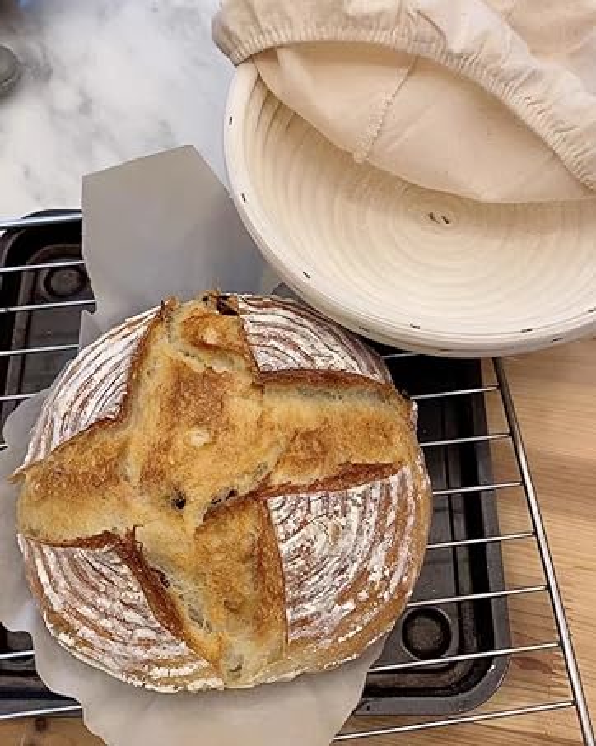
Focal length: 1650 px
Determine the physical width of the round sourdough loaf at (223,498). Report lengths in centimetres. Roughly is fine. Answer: About 22 centimetres across.
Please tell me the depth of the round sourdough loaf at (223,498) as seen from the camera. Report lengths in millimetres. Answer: About 866 millimetres from the camera.
